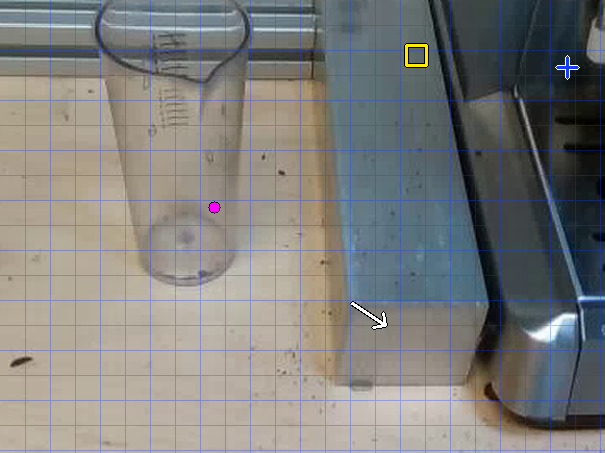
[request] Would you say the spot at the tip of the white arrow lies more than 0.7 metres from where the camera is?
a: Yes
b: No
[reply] b
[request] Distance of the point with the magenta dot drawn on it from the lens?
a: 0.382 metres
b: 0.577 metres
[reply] a
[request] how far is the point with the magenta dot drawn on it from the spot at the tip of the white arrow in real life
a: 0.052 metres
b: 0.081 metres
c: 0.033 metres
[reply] b
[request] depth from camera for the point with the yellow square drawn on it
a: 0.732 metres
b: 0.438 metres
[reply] b
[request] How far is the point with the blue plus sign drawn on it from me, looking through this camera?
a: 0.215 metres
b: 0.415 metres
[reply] b
